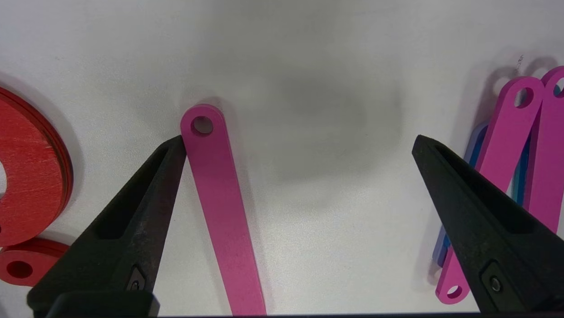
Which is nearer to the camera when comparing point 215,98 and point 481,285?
point 481,285

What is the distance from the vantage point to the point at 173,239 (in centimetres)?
14.2

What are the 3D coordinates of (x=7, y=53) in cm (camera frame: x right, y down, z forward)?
(-10.1, -3.9, 10.6)

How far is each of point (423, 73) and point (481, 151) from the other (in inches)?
1.90

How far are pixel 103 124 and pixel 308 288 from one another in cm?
13.3

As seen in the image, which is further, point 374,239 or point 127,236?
point 374,239

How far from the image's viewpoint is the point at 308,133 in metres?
0.134

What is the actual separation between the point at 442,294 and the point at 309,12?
169mm

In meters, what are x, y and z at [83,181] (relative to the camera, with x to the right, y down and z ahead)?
(-0.086, 0.010, 0.126)

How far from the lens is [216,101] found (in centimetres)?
12.3

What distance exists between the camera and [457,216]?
9.1 centimetres

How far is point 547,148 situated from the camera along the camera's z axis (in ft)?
0.472

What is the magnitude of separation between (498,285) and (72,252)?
10.6cm

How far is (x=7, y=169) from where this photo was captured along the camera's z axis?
112mm

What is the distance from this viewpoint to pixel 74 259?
6.8 centimetres

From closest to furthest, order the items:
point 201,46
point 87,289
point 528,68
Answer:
point 87,289 < point 201,46 < point 528,68

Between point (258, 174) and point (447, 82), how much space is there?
0.322ft

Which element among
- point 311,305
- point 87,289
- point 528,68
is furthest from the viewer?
point 311,305

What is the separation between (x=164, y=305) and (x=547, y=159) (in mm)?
210

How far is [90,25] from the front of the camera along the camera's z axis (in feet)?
0.351

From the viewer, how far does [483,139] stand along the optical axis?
147 millimetres

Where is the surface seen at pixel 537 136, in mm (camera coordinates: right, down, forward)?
(124, -11, 141)

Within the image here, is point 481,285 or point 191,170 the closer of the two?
point 481,285
